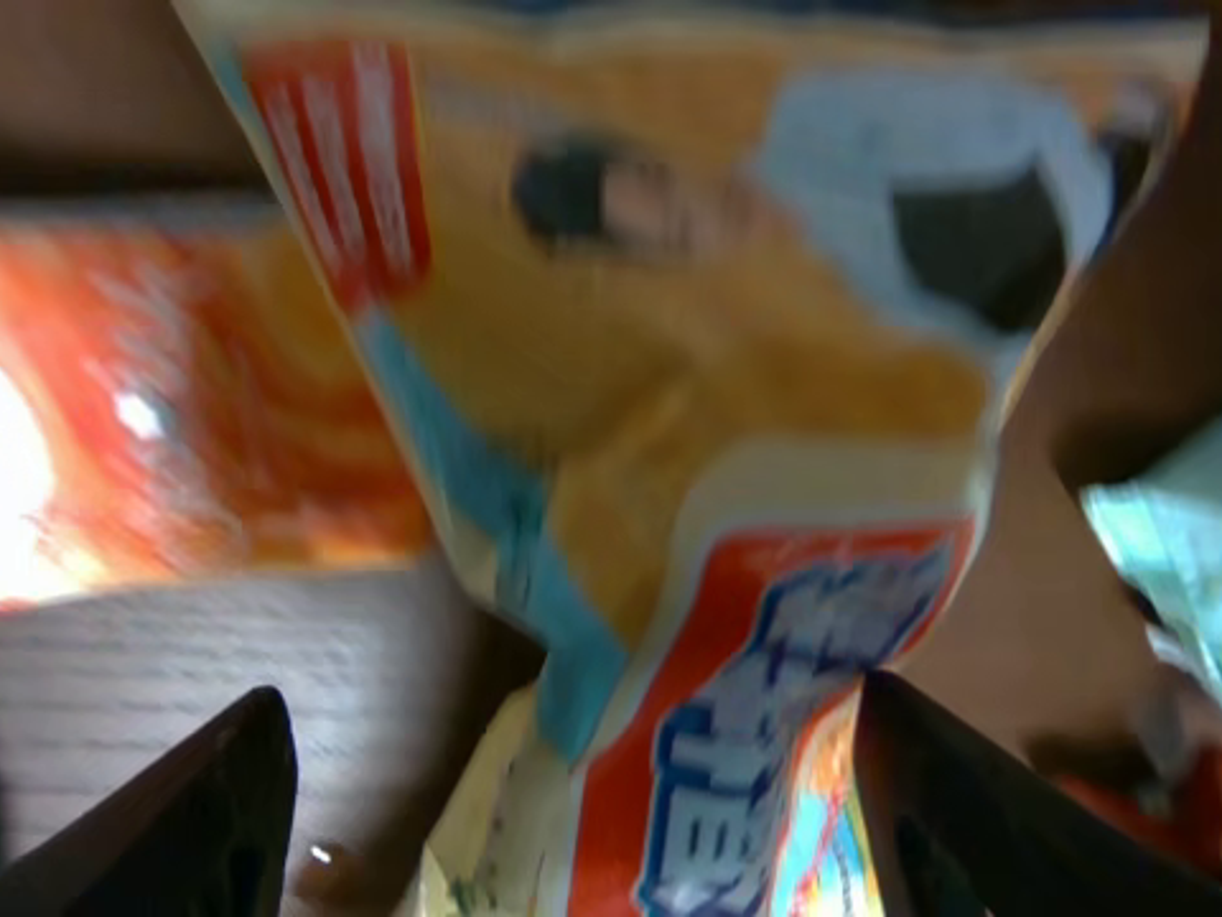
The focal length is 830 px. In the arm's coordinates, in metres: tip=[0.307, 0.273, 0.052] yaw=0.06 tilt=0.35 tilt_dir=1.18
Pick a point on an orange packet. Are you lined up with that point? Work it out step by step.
Orange packet: pixel (34, 406)
Where the gripper would land: (507, 603)
Offset right in the picture ≈ -0.068 m
Offset up in the picture ≈ 0.039 m
Picture right, in the arm's axes = (cos(yaw), sin(yaw)) = (cos(0.06), sin(0.06)) = (0.998, 0.060)
Picture up, in the arm's axes = (-sin(yaw), cos(yaw)) = (-0.060, 0.998)
Move = offset right × picture right + offset up × picture up = -0.068 × (0.998, 0.060) + 0.039 × (-0.060, 0.998) = (-0.070, 0.035) m
Goal = tip + move = (0.307, 0.273) + (-0.070, 0.035) = (0.237, 0.308) m
Distance to move = √((-0.070)² + 0.035²) = 0.078 m
Lined up (within 0.02 m)? 0.078 ≥ 0.02, so no
